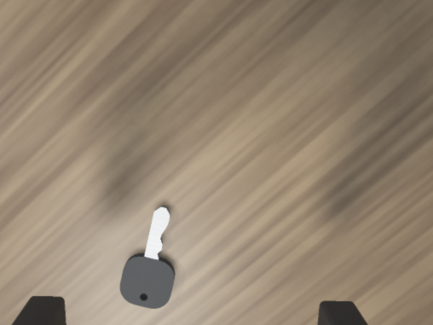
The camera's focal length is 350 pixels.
Q: The key — how far ahead of the fingertips along the approach axis? [mm] Return JSON.
A: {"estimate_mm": 43}
Q: Find the left/right offset of the key relative to the tips of the gripper. [mm] Return JSON. Positive means left.
A: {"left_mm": 21}
